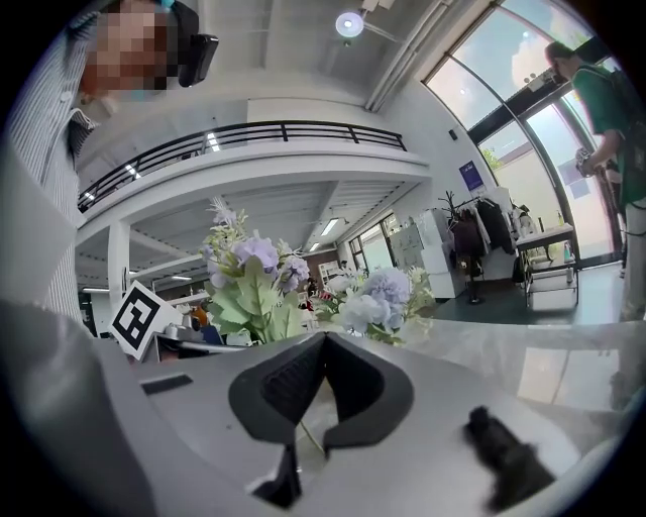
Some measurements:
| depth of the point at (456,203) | 88 in |
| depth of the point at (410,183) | 119 in |
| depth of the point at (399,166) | 93 in |
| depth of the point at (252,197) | 97 in |
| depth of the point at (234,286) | 6 in |
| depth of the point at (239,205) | 101 in |
